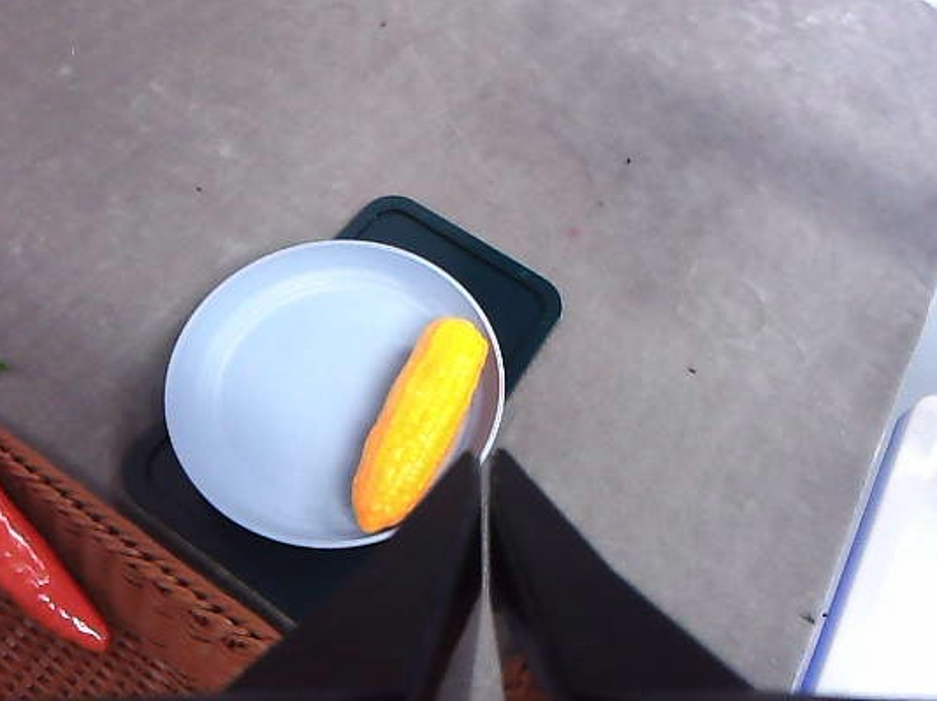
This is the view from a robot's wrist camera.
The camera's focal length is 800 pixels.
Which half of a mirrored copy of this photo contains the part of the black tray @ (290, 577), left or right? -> right
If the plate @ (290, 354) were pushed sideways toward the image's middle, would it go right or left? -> right
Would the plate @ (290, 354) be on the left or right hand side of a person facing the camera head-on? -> right
